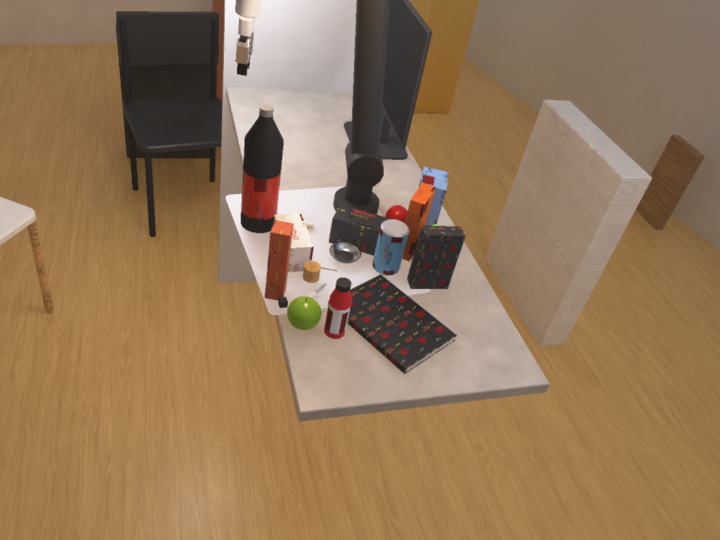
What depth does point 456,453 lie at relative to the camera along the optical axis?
2.201m

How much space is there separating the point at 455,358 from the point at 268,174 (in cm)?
58.5

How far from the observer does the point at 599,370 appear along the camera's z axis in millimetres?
2632

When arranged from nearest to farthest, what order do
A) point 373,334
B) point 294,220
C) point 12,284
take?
point 373,334 < point 294,220 < point 12,284

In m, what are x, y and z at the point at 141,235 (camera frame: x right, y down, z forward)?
(-0.978, -0.154, 2.819)

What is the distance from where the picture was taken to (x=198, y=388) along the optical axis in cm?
223.2

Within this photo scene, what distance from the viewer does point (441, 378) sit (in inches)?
49.91

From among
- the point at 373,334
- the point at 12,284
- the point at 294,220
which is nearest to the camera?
the point at 373,334

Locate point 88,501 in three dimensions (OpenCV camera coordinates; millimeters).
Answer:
(-801, 683, 1861)

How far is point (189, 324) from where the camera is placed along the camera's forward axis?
245.7 centimetres

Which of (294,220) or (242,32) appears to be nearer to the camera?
(242,32)

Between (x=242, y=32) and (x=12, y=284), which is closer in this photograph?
(x=242, y=32)

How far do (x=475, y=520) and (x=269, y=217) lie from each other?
47.40 inches

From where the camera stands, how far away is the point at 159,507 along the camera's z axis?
74.02 inches

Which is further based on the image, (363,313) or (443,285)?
(443,285)

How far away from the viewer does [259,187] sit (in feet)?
4.750

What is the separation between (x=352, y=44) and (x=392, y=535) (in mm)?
1594

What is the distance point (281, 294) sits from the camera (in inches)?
53.16

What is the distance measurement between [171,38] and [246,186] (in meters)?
1.563

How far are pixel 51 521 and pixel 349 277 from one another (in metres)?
1.157

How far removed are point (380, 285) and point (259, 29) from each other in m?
1.061

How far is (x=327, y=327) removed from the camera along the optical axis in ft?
4.245

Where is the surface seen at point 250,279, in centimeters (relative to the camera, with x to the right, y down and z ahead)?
(-47.0, 4.0, 269.9)
